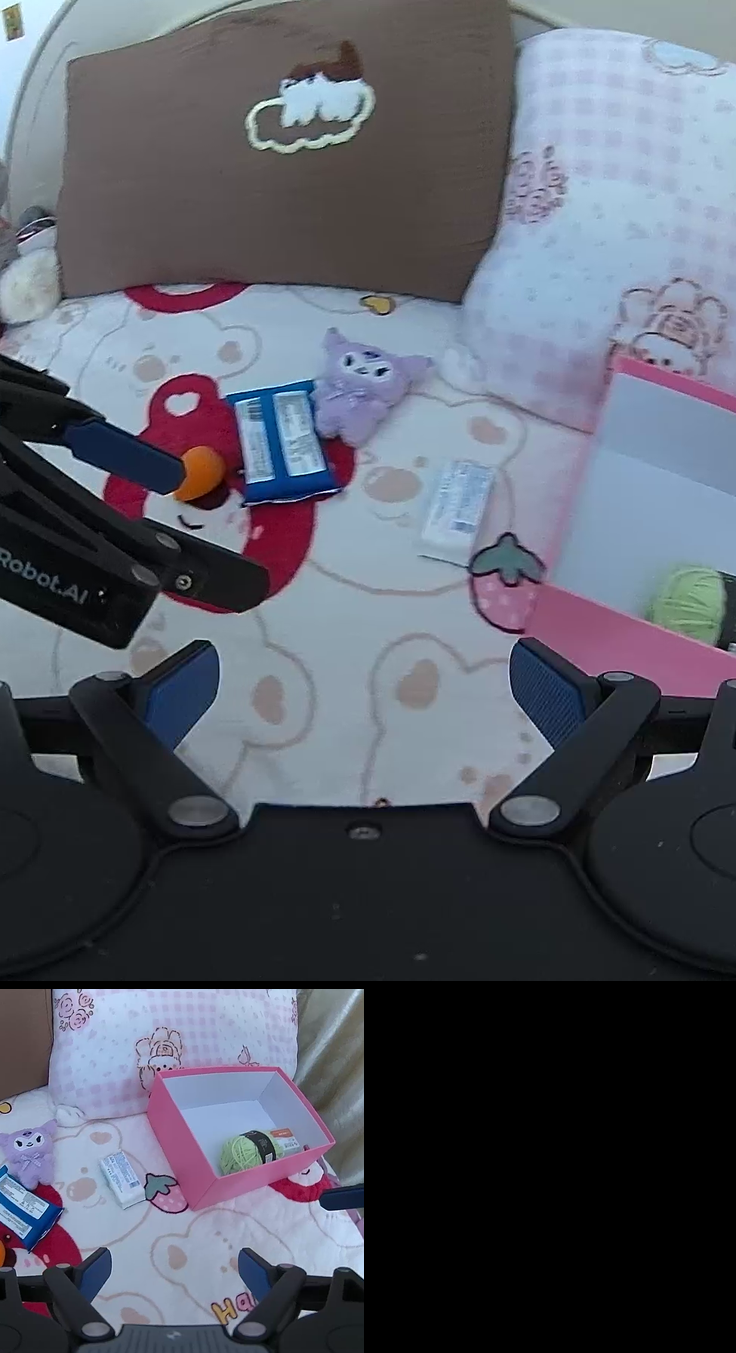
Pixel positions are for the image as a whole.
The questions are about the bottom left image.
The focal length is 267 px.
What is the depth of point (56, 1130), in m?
0.42
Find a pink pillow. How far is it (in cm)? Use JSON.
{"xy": [170, 1031], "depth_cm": 42.6}
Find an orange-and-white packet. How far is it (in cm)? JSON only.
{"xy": [285, 1138], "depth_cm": 50.1}
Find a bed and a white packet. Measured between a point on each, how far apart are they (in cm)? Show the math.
Bed: at (191, 1227), depth ≈ 40.4 cm
White packet: at (122, 1174), depth ≈ 39.9 cm
Difference across the image ≈ 13.3 cm
Depth difference = 40.4 − 39.9 = 0.5 cm
Distance = √(difference across the image² + depth difference²) = √(13.3² + 0.5²) = 13.3 cm
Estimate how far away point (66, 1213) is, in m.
0.37
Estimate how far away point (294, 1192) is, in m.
0.48
